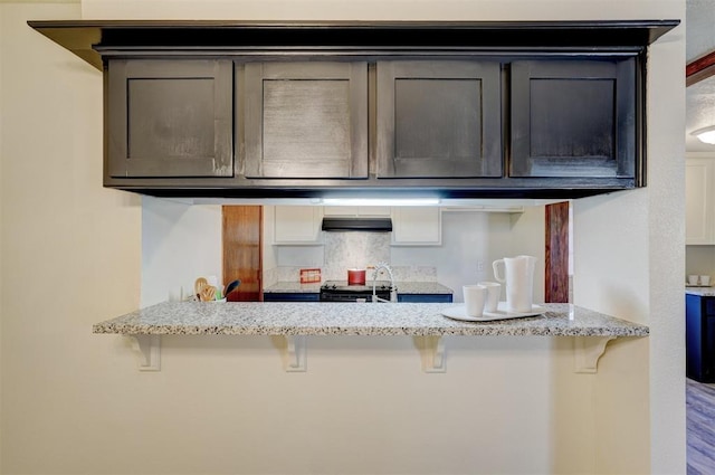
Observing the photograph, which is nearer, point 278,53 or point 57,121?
point 278,53

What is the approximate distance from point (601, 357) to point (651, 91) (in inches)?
40.8

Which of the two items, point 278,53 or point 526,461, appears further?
point 526,461

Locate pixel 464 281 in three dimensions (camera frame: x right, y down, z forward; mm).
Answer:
(1307, 534, 4457)

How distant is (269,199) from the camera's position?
1668mm

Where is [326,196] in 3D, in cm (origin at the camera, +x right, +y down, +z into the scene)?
(-13, -17, 153)

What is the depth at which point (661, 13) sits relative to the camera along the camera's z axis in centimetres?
136

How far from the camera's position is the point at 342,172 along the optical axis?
1.26 metres

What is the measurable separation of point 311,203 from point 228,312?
0.61m

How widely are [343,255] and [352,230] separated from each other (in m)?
0.48

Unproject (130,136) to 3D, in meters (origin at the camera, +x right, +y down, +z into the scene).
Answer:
(-0.79, -0.35, 1.26)

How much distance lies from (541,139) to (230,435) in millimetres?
1687

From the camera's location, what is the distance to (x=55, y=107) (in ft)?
4.91

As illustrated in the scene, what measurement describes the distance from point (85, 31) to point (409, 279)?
3.68 metres

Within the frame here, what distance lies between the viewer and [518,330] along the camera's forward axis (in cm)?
120

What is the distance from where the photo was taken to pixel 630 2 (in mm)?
1379

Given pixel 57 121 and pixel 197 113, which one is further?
pixel 57 121

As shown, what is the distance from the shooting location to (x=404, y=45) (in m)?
1.24

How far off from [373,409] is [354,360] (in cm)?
22

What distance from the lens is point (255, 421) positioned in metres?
1.55

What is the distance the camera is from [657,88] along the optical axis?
1281 mm
